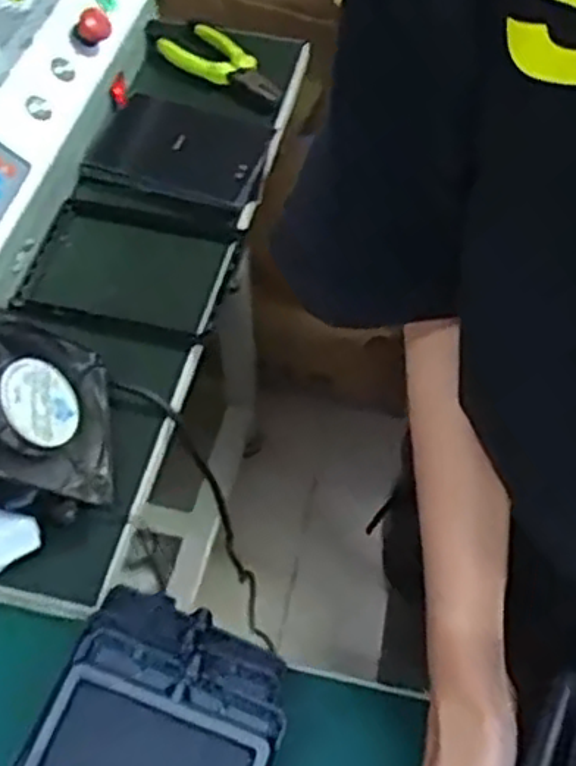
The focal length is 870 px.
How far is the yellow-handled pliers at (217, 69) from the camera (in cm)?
87.7
